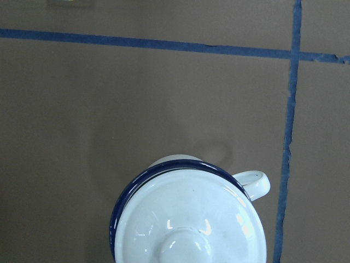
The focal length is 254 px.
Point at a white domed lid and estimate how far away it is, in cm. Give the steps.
Location: (189, 219)
Endpoints: (120, 216), (257, 216)
Size in the image = 257 - 120 = 137 px
Actual size ≈ 8.9 cm
Depth = focal length · actual size / size in the image = 254 · 8.9 / 137 = 16.5 cm
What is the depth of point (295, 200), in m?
0.295
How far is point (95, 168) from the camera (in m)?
0.289
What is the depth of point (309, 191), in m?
0.295
